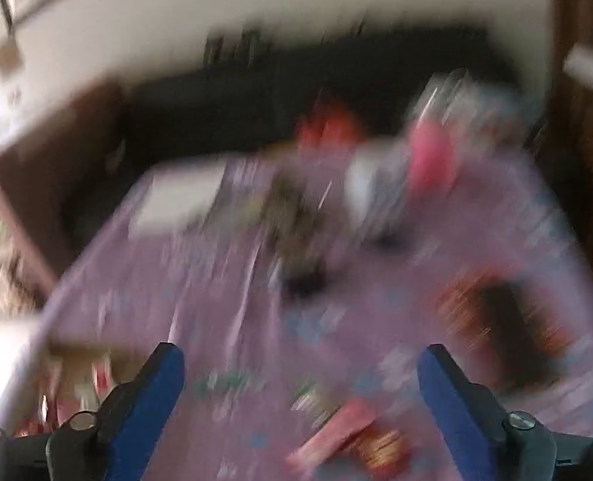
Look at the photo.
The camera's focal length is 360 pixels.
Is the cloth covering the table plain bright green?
No, the cloth is mostly purple.
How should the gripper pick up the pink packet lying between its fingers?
Close the fingers gently around its sides so the packet isn't crushed.
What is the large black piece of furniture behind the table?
A sofa
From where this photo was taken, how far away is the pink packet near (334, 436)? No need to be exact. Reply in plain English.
From the look of it, the pink packet near (334, 436) is 0.33 meters from the camera.
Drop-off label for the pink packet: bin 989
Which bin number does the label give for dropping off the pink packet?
The label gives bin 989.
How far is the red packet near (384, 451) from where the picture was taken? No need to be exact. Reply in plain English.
From the look of it, the red packet near (384, 451) is 0.31 meters from the camera.
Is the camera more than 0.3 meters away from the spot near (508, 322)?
yep
